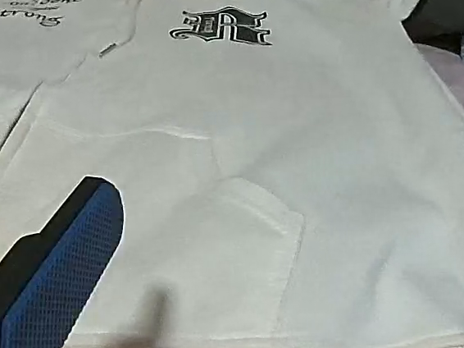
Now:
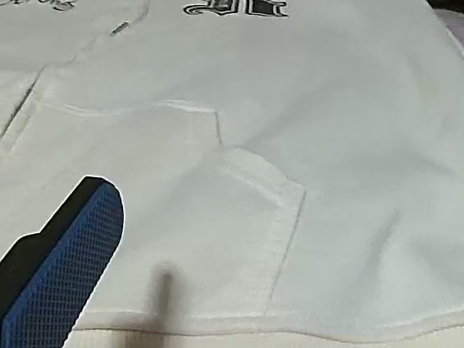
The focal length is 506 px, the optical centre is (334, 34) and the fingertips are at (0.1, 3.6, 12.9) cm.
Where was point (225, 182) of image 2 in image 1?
[224, 209]
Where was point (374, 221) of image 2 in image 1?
[369, 250]
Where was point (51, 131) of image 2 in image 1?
[47, 150]
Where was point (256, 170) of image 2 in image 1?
[255, 198]
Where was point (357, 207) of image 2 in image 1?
[353, 236]
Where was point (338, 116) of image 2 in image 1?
[328, 147]
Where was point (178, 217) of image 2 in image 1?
[174, 241]
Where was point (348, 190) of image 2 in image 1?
[344, 221]
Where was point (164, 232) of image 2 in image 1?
[160, 256]
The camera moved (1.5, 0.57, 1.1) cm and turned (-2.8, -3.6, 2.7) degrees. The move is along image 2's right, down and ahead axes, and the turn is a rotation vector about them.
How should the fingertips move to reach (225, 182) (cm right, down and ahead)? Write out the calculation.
In image 1: (224, 209)
Lens distortion: noticeable, but triangulation still works here
Without the rotation = (224, 209) rotated by (2.8, 3.6, -2.7) degrees = (266, 184)
Shift in x = 266 - 225 = 41 px
Pixels from centre = 266 - 334 = -68 px
Depth = (focal length · move right - pixels from centre · move ahead) / shift = (506 · 1.5 - (-68) · 1.1) / 41 = (759 - (-74.8)) / 41 = 833.8 / 41 = 20.3 cm
Right of the camera ≈ -4.6 cm
Down from the camera ≈ 6.2 cm
Offset = (right, down, depth) - fingertips = (-4.6, 6.2, 20.3) - (0.1, 3.6, 12.9) = (-4.7, 2.6, 7.4) cm
Between the fingers? no
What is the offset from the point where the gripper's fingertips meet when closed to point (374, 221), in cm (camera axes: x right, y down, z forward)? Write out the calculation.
In image 1: (369, 250)
Lens distortion: noticeable, but triangulation still works here
Without the rotation = (369, 250) rotated by (2.8, 3.6, -2.7) degrees = (410, 220)
Shift in x = 410 - 374 = 36 px
Pixels from centre = 410 - 334 = 76 px
Depth = (focal length · move right - pixels from centre · move ahead) / shift = (506 · 1.5 - 76 · 1.1) / 36 = (759 - 83.6) / 36 = 675.4 / 36 = 18.8 cm
Right of the camera ≈ 1.6 cm
Down from the camera ≈ 7.3 cm
Offset = (right, down, depth) - fingertips = (1.6, 7.3, 18.8) - (0.1, 3.6, 12.9) = (1.5, 3.7, 5.9) cm
Between the fingers? no
